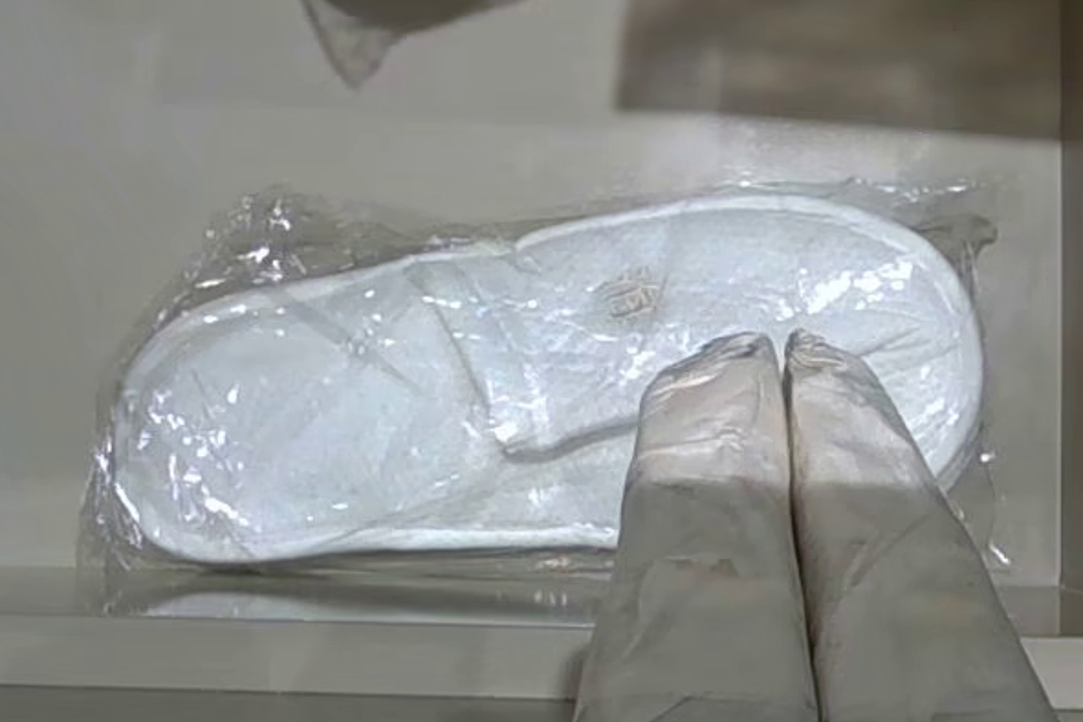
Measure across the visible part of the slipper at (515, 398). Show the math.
Actual span ≈ 25.6 cm
Endpoints: (111, 482), (969, 306)
Span in the image = sqrt((969 - 111)^2 + (482 - 306)^2) = 876 px
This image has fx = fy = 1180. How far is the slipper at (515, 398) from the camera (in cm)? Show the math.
Distance from the camera = focal length * actual span / span in the image = 1180 * 25.6 / 876 = 34.5 cm
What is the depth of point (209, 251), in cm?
37.6
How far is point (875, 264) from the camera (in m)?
0.34
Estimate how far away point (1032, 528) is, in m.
0.36
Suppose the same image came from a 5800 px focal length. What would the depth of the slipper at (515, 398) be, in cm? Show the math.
Distance from the camera = focal length * actual span / span in the image = 5800 * 25.6 / 876 = 169.5 cm
